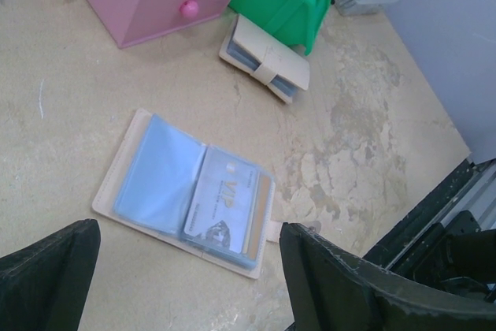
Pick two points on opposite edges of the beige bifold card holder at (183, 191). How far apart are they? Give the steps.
True size ≈ 9.9 cm
Edges: (173, 244), (219, 148)
Size in pixels = sqrt((219 - 173)^2 + (244 - 148)^2) = 106 px
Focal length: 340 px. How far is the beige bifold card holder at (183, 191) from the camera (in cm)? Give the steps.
Distance from the camera = focal length * true size / size in pixels = 340 * 9.9 / 106 = 31.8 cm
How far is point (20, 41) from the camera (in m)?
0.286
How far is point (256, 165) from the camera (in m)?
0.333
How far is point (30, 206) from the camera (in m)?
0.246
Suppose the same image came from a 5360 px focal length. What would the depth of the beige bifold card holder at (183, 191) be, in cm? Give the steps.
Distance from the camera = focal length * true size / size in pixels = 5360 * 9.9 / 106 = 500.6 cm
